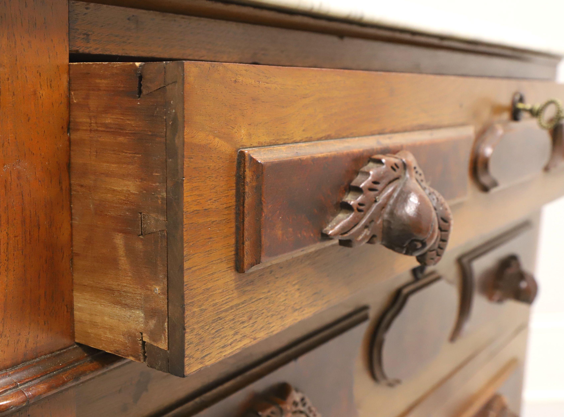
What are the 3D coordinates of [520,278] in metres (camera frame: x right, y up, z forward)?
(0.37, -0.11, 0.85)

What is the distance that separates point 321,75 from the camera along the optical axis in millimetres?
349

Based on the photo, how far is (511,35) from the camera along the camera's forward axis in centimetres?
63

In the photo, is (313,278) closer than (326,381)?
Yes

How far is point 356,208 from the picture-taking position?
0.36 metres

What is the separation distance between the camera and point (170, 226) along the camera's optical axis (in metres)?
0.27

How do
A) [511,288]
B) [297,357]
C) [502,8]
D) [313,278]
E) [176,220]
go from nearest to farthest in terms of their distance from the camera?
[176,220]
[313,278]
[297,357]
[511,288]
[502,8]

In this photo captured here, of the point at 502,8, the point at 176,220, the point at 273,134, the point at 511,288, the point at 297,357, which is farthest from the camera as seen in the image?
the point at 502,8

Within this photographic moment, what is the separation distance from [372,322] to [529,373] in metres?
1.33

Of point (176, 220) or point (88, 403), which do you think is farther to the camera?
point (88, 403)

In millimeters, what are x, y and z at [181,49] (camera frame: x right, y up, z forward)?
(-61, 96, 336)

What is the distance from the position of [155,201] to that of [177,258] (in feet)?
0.10

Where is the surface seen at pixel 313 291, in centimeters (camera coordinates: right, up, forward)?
(2, -6, 38)

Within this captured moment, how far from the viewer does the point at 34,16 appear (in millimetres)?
280

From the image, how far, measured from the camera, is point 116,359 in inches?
13.3

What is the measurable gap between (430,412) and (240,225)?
585 millimetres

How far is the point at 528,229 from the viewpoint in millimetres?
995

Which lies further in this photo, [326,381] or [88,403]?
[326,381]

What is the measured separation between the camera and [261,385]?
46 cm

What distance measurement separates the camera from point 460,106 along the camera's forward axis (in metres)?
0.53

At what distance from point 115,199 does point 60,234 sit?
0.15 ft

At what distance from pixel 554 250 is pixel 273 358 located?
1.47m

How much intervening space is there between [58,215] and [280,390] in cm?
26
